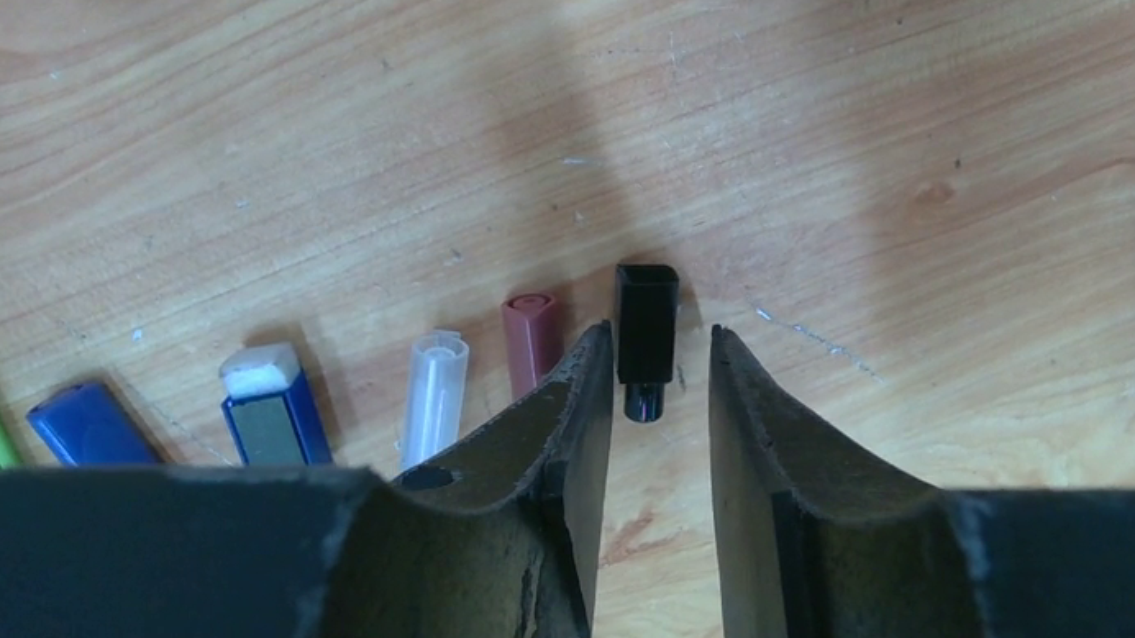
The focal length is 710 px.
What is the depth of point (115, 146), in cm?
13.1
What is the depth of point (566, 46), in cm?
13.9
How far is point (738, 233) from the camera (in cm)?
15.7
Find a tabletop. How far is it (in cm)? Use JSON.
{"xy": [945, 56], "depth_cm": 15.2}
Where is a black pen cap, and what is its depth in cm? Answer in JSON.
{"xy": [647, 319], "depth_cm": 14.7}
